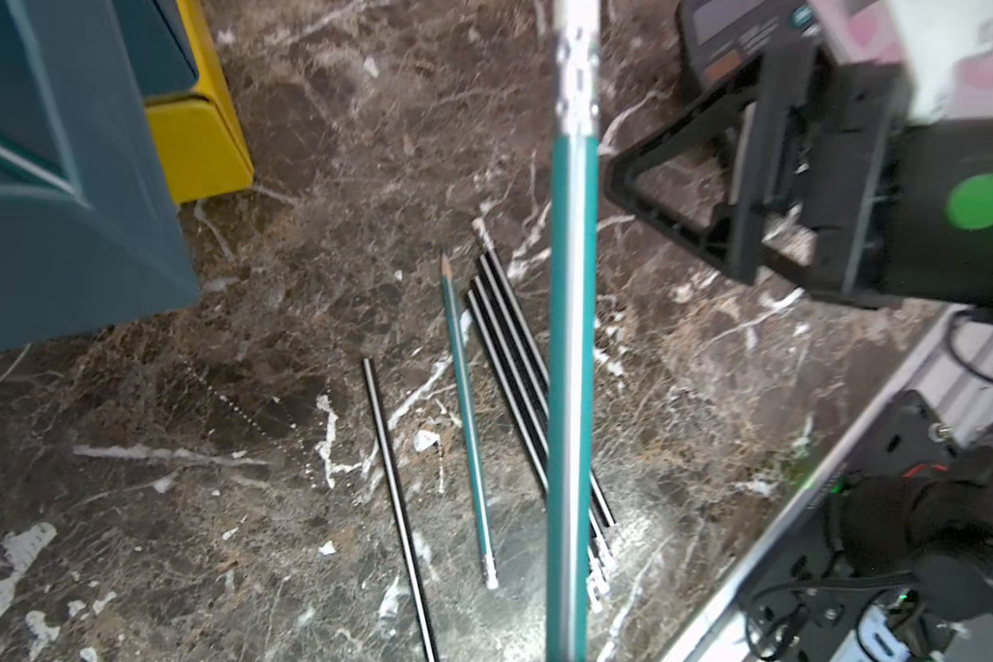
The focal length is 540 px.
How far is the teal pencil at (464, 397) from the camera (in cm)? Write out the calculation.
Real span: about 18.0 cm
Opposite edges: (443, 254), (492, 588)
Span in pixels = sqrt((492 - 443)^2 + (588 - 254)^2) = 338 px
Depth = focal length * real span / span in pixels = 540 * 18.0 / 338 = 28.8 cm
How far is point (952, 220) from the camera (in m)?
0.161
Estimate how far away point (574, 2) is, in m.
0.080
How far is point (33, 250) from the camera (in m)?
0.095
